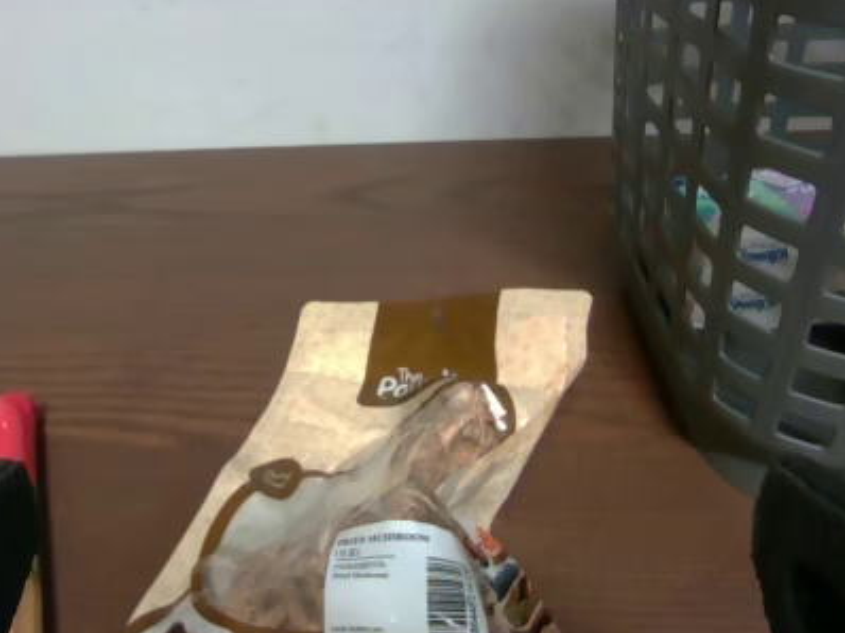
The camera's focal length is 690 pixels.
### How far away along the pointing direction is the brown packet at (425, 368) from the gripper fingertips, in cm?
21.7

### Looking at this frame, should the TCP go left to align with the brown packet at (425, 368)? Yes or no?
no

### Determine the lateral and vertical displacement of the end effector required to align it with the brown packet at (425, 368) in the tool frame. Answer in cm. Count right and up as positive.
3.2, -13.0

